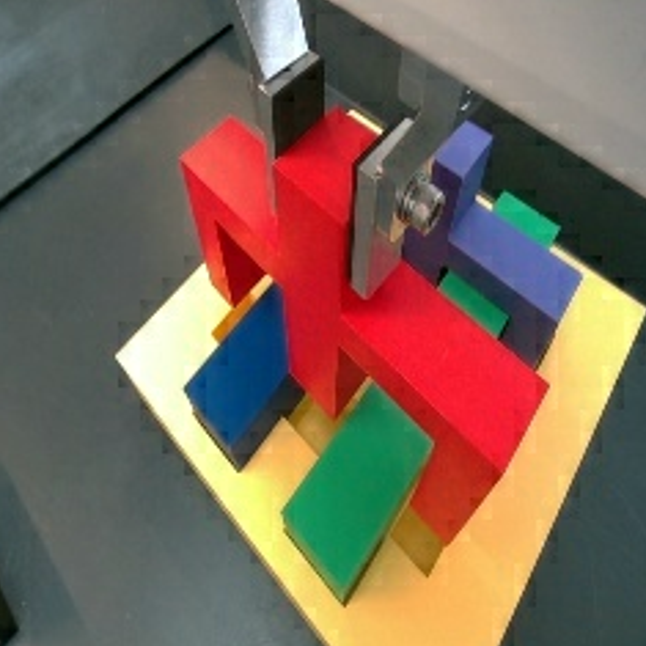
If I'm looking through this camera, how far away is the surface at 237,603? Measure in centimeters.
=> 25.0 centimeters
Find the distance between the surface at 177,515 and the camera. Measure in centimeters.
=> 27.1 centimeters
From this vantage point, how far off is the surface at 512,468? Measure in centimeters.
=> 22.6 centimeters
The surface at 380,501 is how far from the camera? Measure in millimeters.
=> 193 millimeters
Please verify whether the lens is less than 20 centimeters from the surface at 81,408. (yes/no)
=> No
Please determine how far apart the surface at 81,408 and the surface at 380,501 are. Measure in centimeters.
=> 22.9 centimeters
